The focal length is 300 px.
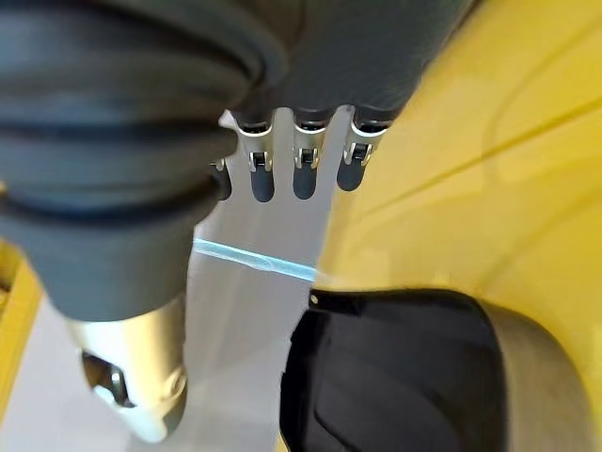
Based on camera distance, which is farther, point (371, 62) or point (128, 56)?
point (371, 62)

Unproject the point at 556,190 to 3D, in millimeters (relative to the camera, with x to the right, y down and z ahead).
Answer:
(135, -25, 148)

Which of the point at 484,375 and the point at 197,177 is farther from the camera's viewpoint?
the point at 484,375

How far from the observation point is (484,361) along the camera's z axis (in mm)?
121

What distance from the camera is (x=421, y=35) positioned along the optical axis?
0.204 ft

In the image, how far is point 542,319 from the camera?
0.434 feet

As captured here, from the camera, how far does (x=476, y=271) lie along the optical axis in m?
0.164

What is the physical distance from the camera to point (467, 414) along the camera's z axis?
0.121m

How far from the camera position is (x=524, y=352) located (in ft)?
0.337

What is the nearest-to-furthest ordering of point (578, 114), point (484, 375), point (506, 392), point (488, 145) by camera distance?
1. point (506, 392)
2. point (484, 375)
3. point (578, 114)
4. point (488, 145)

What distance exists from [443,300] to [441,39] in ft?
0.413

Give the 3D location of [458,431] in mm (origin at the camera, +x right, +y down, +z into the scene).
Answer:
(73, 82, 127)

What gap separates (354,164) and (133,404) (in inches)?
5.28

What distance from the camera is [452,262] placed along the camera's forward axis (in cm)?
18.6

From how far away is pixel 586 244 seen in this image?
0.429ft

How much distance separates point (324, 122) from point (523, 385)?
0.373ft

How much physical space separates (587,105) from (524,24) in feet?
0.270

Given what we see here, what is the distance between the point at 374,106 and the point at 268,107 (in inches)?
1.20

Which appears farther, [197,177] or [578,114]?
[578,114]

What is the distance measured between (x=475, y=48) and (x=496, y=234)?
0.506ft

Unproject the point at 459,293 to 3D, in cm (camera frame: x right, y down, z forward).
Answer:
(8.8, 2.7, 15.2)

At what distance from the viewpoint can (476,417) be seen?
0.115 m

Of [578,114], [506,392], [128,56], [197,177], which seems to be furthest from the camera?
[578,114]
